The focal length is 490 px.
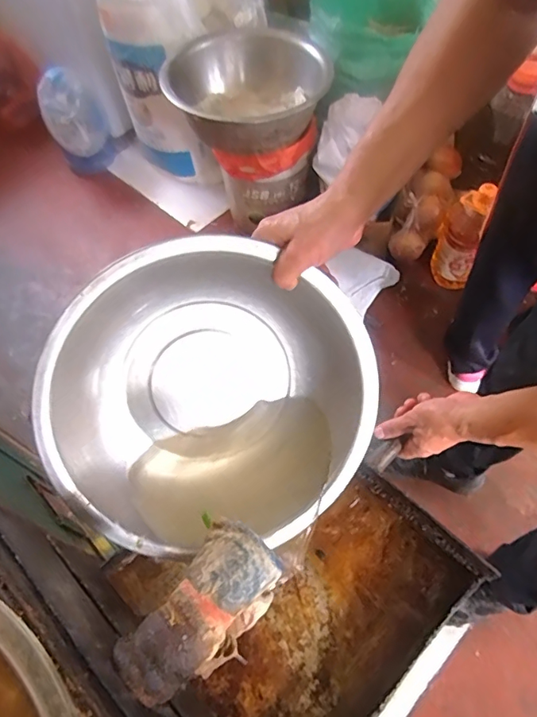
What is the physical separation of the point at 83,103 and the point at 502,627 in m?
2.05

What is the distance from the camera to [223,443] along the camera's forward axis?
0.59 metres

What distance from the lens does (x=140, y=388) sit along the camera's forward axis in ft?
1.84

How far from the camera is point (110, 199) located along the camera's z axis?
216.5 cm

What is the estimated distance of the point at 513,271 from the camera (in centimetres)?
99.5

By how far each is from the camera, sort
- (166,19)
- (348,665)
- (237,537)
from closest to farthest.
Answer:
(237,537) < (348,665) < (166,19)

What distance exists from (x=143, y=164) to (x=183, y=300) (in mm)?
1701

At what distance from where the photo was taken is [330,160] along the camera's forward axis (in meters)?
1.37

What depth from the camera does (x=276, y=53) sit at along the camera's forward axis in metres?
1.46

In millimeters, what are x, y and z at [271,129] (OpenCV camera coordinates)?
(7, -589, 1256)

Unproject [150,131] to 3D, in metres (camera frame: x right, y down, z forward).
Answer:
(-0.421, -0.809, 1.744)

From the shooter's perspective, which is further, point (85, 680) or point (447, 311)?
point (447, 311)

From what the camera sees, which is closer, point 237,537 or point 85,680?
point 85,680

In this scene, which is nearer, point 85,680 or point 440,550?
point 85,680

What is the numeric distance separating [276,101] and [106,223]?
85.6 centimetres

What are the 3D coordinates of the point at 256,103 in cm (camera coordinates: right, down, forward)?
(-3.8, -79.6, 152.7)

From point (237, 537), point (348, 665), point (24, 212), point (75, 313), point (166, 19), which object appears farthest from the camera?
point (24, 212)

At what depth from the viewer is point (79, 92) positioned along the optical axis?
1.76 meters

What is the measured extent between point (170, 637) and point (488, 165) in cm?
145.6

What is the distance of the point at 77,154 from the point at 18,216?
43.3 centimetres

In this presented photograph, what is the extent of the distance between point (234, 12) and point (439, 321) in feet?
4.15

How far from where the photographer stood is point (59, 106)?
1.82 meters

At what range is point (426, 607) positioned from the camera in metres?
0.56
